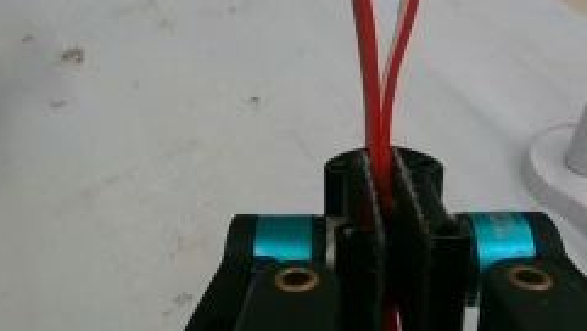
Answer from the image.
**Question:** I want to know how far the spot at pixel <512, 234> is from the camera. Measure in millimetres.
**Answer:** roughly 81 mm

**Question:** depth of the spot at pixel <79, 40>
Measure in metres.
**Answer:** roughly 0.421 m

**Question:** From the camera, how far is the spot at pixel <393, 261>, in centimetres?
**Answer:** roughly 9.3 cm

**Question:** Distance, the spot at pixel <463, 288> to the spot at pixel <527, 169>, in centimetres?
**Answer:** roughly 22.7 cm

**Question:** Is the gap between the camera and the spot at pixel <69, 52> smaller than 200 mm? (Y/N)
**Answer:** N

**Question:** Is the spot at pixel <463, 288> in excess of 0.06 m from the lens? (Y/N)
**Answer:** Y

